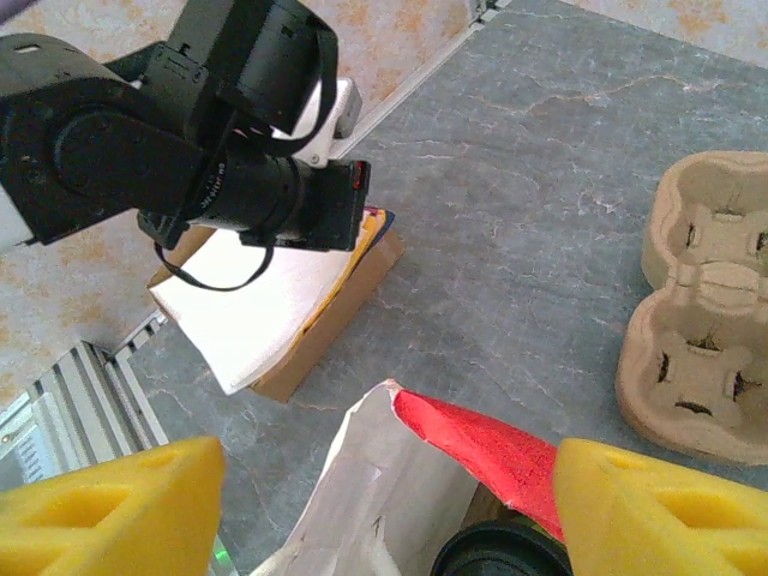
### Is the pulp cup carrier closer to the image's left edge than to its right edge?
No

### Suppose the pulp cup carrier gets flicked horizontally so it crosses the whole picture before leaving. Does it go right or left?
Left

